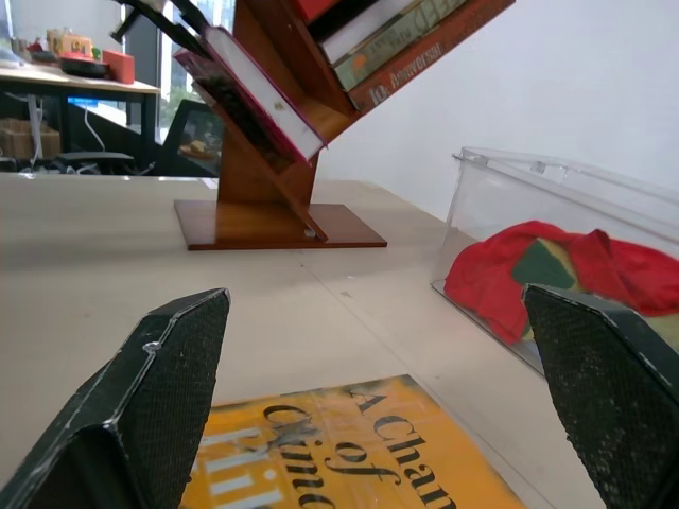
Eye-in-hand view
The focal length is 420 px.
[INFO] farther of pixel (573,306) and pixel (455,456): pixel (455,456)
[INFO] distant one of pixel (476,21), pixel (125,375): pixel (476,21)
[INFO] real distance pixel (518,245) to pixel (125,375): 435 millimeters
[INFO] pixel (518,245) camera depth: 435 millimeters
